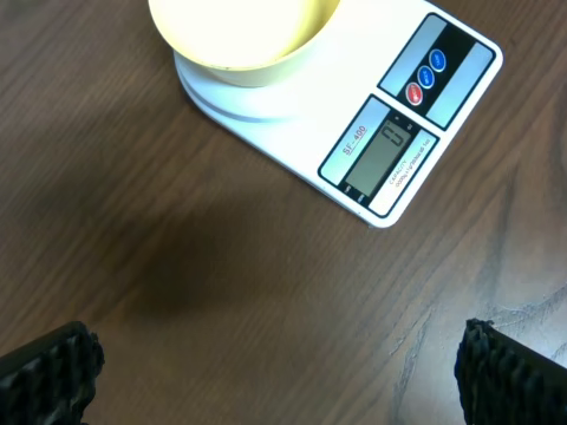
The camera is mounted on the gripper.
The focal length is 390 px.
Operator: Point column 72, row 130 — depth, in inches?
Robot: 12.3 in
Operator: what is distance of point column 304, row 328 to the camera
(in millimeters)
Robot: 260 mm
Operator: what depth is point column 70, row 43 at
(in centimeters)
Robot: 32.7 cm
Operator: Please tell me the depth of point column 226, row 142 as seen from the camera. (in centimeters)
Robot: 29.1 cm
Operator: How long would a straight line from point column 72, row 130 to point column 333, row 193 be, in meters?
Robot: 0.220 m
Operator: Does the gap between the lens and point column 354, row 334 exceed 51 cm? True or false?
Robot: false
